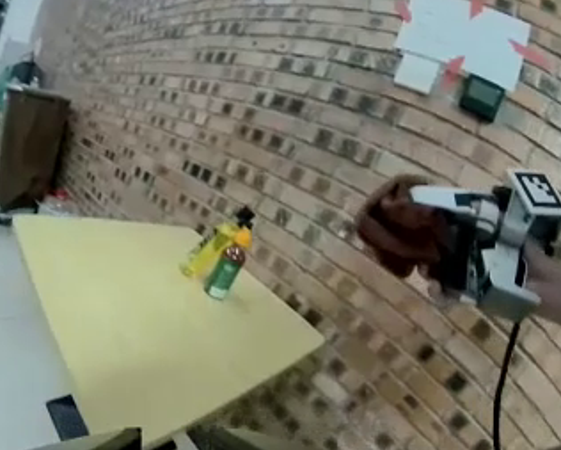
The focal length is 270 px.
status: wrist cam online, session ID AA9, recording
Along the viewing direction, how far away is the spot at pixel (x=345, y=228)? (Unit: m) Looking through the camera, the spot at pixel (x=345, y=228) is about 0.720 m away.
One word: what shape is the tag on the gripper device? Square
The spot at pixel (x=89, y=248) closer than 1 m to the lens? Yes.
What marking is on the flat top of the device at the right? It has a black and white square marker, like a fiducial tag.
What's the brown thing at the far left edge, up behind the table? A brown box-like object
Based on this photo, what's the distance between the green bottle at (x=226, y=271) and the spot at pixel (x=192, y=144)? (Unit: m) In the real scene, the green bottle at (x=226, y=271) and the spot at pixel (x=192, y=144) are separated by 0.627 m, point to point.
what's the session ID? AA9
